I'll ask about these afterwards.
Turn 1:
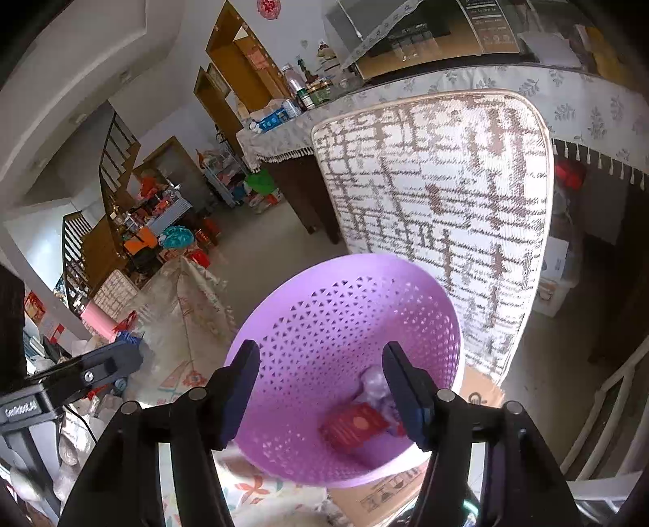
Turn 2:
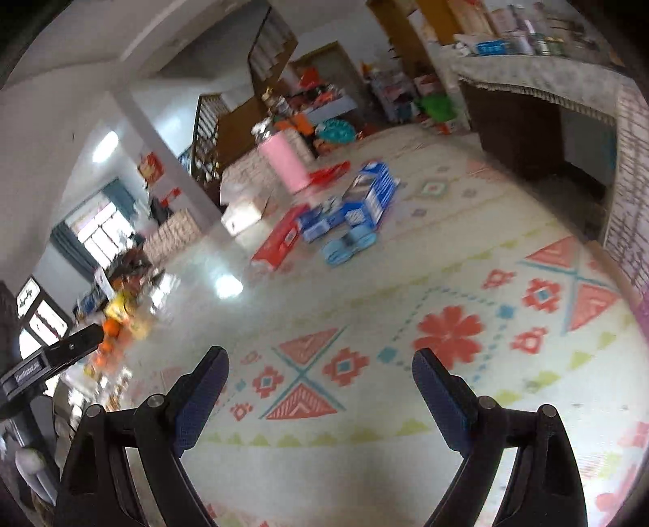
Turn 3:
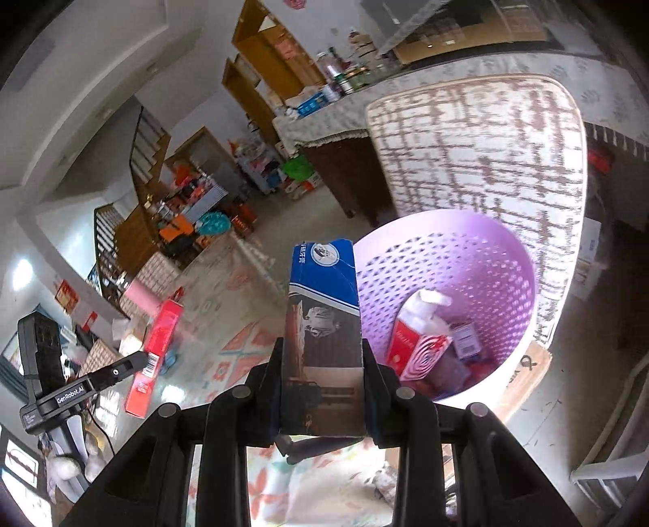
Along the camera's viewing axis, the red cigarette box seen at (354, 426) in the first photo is 29.5 cm out.
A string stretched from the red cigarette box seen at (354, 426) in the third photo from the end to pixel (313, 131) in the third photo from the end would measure 51.5 cm.
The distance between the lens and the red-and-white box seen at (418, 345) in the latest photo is 29.6 cm.
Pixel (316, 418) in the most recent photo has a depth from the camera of 8.0 cm.
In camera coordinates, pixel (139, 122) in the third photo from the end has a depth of 312.8 cm.
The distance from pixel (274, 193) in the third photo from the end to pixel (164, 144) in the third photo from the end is 293.2 cm.
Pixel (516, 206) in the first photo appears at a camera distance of 20.6 cm.
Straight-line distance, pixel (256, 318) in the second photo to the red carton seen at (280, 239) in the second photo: 12.8 cm.
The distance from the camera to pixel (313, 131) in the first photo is 43.2 cm.
